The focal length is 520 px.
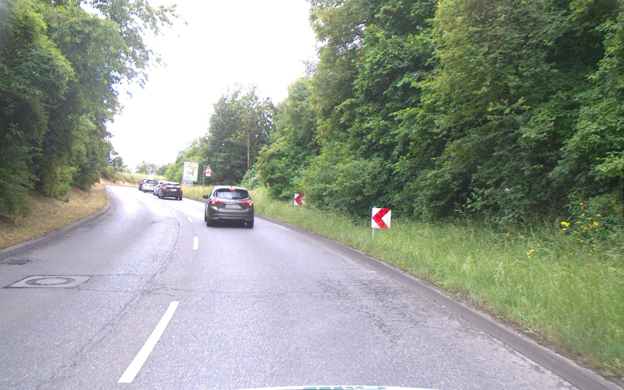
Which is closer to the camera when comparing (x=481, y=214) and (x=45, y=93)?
(x=481, y=214)

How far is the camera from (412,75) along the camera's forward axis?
17.0 metres

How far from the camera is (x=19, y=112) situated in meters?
15.1

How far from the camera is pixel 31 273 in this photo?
29.9 ft

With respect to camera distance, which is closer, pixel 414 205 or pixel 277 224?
pixel 414 205

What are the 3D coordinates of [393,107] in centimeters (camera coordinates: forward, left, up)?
(1785, -259, 273)

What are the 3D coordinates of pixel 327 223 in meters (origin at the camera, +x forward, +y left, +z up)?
(16.40, -0.33, -0.94)

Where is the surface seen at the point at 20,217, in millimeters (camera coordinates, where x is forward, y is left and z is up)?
(16653, 9406, -768)

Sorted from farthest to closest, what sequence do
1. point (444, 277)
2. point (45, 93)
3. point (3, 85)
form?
1. point (45, 93)
2. point (3, 85)
3. point (444, 277)

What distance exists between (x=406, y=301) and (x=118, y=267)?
5584mm

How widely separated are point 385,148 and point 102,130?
74.8 ft

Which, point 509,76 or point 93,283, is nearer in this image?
point 93,283

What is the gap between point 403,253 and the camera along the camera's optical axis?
411 inches

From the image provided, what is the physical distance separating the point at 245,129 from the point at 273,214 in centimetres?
4274

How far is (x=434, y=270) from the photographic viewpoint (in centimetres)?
842

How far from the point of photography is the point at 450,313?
6.73m

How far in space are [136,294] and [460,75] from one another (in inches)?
293

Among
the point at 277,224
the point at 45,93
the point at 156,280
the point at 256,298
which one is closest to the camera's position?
the point at 256,298

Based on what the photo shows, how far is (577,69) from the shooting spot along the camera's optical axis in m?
10.4

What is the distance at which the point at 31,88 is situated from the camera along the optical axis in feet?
42.1

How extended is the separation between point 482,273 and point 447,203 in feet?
25.3

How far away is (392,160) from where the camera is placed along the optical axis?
18013mm

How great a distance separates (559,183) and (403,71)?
935cm
